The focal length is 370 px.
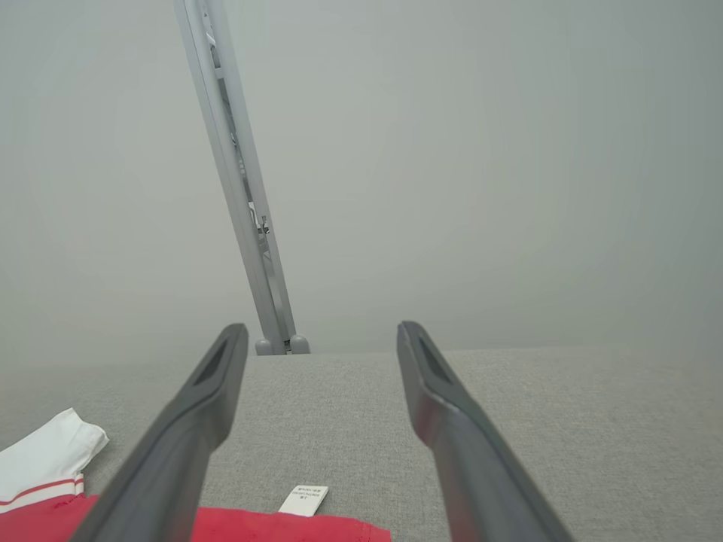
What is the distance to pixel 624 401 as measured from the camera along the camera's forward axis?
32.7 centimetres

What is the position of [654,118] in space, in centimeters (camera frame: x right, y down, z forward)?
(39.5, -20.7, 53.6)

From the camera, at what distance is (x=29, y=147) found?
674 millimetres

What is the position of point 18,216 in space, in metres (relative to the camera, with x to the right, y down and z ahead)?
(-0.770, -0.123, 0.737)

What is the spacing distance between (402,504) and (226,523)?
0.120 metres

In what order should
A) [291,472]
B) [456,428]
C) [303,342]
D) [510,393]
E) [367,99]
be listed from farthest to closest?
1. [303,342]
2. [367,99]
3. [510,393]
4. [291,472]
5. [456,428]

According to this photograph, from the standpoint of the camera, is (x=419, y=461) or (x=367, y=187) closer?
(x=419, y=461)

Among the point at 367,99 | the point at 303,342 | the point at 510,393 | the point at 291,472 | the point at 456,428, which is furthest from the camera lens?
the point at 303,342

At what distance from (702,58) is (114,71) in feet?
2.896

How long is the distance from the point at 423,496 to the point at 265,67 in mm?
624

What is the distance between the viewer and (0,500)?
27.7cm

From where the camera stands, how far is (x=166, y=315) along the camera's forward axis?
2.556 feet

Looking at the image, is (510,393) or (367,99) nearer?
(510,393)

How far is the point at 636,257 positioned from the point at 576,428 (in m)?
0.414

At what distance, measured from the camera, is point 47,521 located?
0.827 feet

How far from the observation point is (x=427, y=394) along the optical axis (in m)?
0.082

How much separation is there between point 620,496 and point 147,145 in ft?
2.573

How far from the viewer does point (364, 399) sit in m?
0.362

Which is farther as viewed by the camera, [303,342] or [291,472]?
[303,342]

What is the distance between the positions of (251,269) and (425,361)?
66.8cm

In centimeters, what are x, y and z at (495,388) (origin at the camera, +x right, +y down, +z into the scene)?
(12.3, 11.0, 36.2)

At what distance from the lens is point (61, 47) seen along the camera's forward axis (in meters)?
0.593

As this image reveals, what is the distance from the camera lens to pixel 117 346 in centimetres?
83.7
